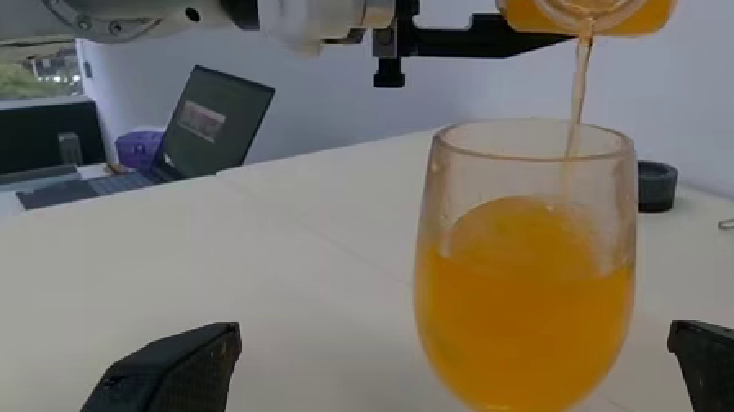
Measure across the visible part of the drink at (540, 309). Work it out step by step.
Actual size ≈ 6.5 cm
Endpoints: (416, 309), (631, 309)
Size in the image = 631 − 416 = 215 px
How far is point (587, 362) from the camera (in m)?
0.19
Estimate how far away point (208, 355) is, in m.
0.09
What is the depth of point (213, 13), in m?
0.23
